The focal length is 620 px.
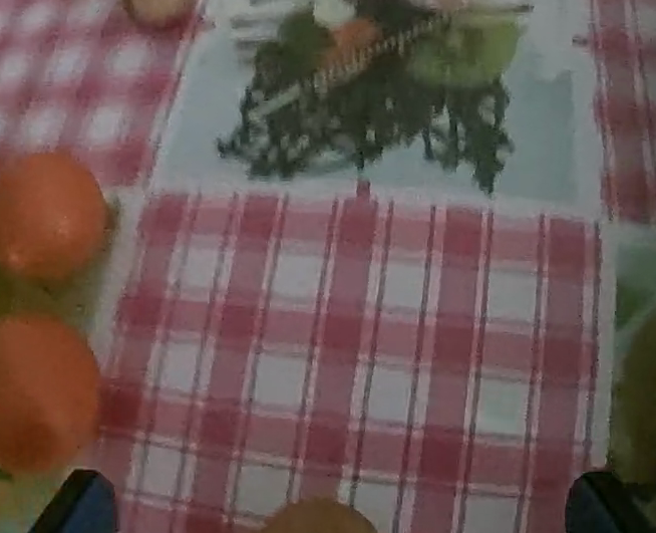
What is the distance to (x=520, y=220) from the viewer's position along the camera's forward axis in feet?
0.49

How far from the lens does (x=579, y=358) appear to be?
0.14m

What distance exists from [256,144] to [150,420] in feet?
0.26

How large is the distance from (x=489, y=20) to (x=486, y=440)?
0.12 m

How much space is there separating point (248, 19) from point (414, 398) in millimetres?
131

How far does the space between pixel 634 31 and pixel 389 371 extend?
13.2 centimetres

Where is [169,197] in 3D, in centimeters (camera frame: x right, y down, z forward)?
(-4.5, -2.0, 16.9)

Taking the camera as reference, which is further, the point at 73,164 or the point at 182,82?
the point at 182,82

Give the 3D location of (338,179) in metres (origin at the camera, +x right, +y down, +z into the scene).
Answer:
(0.003, -0.023, 0.163)

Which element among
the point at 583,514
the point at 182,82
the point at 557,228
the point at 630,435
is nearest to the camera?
the point at 583,514

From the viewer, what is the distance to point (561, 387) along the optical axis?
5.31 inches

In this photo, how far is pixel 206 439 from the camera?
0.14 meters

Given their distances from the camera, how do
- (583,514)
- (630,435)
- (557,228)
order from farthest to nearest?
(557,228) → (630,435) → (583,514)

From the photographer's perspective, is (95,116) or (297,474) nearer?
(297,474)

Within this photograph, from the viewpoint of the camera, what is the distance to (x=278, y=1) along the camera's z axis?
19.1 cm

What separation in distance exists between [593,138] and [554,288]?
0.153ft

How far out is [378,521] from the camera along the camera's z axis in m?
0.13

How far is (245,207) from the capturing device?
0.16 meters

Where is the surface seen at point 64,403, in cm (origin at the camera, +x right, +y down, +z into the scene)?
(-5.9, 3.0, 12.6)

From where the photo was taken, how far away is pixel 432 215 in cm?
15.5

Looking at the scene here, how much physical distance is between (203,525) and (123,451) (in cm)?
2.8

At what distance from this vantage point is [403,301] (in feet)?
0.49

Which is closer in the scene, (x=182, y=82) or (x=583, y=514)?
(x=583, y=514)
